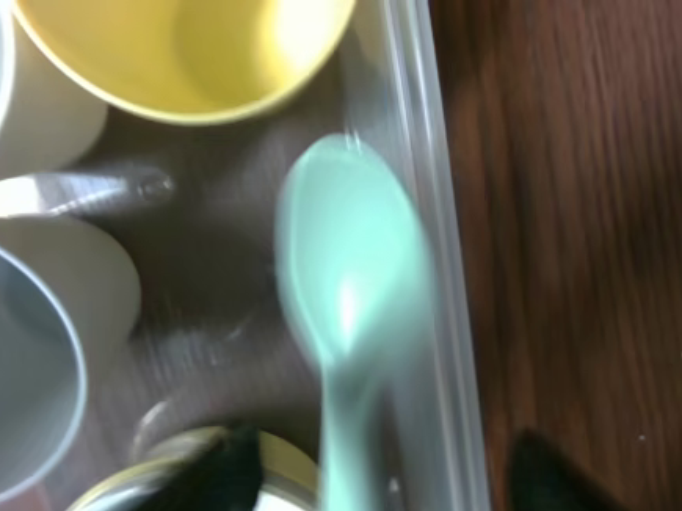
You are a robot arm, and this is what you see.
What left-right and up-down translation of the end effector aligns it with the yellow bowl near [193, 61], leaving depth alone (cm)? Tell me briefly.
That's 6.7 cm to the left and 6.7 cm up.
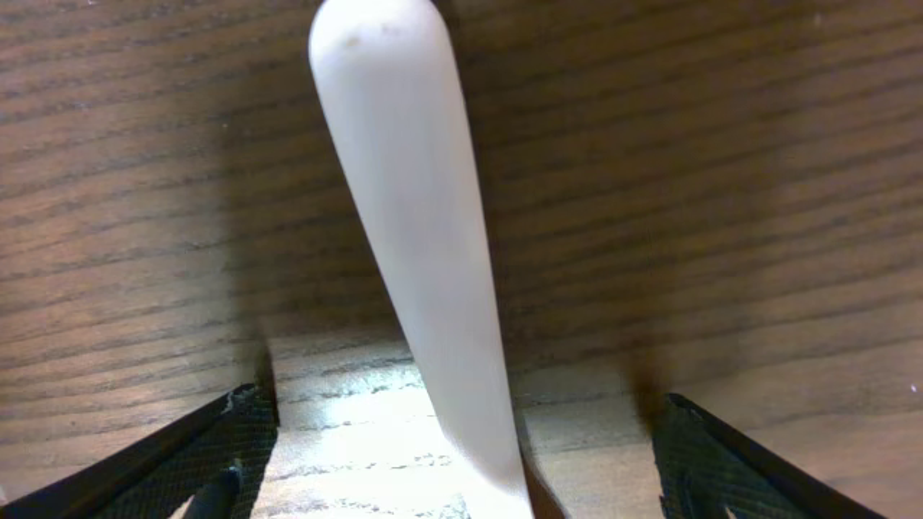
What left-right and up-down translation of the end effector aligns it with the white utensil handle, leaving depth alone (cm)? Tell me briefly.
That's 1.2 cm to the left and 7.1 cm up.
